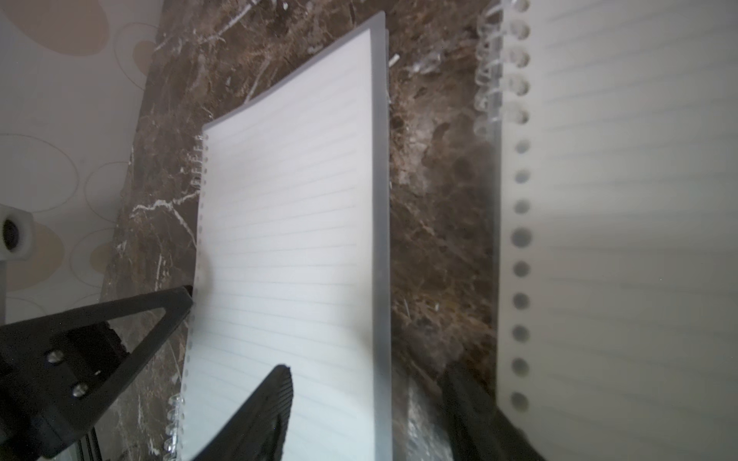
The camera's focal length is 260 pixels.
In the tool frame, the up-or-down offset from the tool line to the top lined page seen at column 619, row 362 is 2.7 cm up.
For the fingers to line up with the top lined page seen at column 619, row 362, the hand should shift 6.7 cm to the right.
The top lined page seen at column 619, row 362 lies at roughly 6.9 cm from the camera.
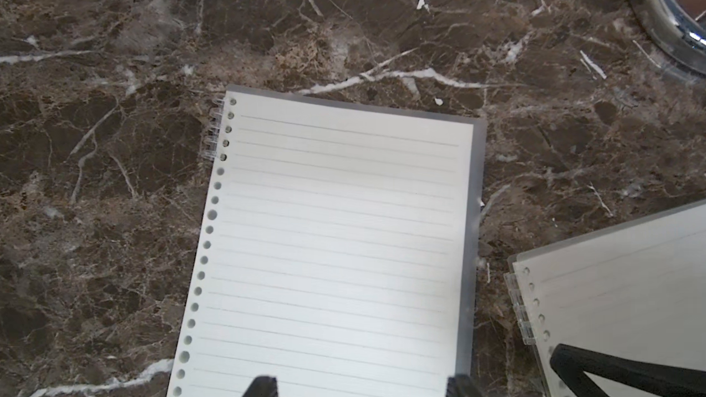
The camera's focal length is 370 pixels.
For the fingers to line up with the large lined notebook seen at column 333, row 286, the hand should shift 1.8 cm to the left.
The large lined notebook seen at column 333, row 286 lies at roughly 25.0 cm from the camera.
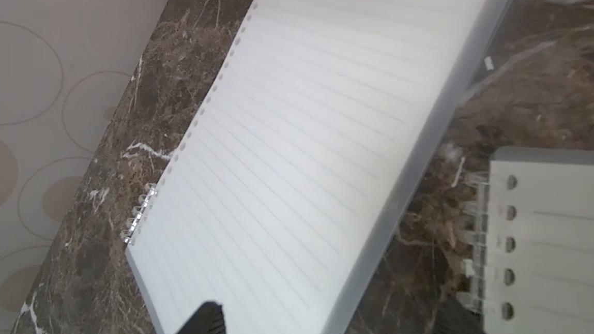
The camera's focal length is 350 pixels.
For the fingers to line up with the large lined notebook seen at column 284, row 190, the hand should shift 2.6 cm to the left.
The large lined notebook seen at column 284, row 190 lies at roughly 19.4 cm from the camera.
